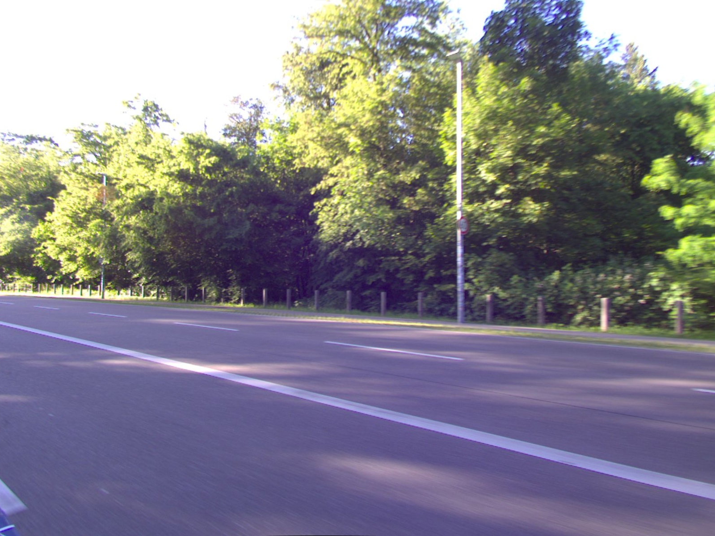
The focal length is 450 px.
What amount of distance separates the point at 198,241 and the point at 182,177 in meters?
3.60

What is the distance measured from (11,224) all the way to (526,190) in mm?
44356

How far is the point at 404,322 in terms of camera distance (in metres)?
13.4

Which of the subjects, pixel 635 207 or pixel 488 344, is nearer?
pixel 488 344

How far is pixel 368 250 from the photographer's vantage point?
65.6 feet

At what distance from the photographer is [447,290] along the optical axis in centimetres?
1619

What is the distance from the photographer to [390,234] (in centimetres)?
1830

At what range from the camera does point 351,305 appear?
60.8 ft

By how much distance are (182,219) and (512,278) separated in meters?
14.6

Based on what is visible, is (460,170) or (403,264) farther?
(403,264)

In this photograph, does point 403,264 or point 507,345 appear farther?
point 403,264

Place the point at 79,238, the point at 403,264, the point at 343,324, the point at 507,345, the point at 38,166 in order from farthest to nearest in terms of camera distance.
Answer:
the point at 38,166, the point at 79,238, the point at 403,264, the point at 343,324, the point at 507,345

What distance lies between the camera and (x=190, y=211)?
1987 centimetres

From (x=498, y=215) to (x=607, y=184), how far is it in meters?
5.19

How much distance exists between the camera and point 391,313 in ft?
56.5

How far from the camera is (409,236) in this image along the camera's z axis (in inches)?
667

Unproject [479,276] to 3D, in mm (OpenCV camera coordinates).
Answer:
(4414, 306, 16601)

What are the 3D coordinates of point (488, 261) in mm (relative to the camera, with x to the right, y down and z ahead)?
(4225, -213, 14869)

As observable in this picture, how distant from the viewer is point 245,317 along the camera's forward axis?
14.4m

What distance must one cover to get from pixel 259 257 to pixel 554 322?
13.7 meters

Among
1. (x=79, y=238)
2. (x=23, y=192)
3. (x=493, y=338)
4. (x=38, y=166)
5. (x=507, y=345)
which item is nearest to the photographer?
(x=507, y=345)

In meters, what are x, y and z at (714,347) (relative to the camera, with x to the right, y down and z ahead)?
(6.57, 1.42, 8.78)

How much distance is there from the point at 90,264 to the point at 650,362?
33.8 meters
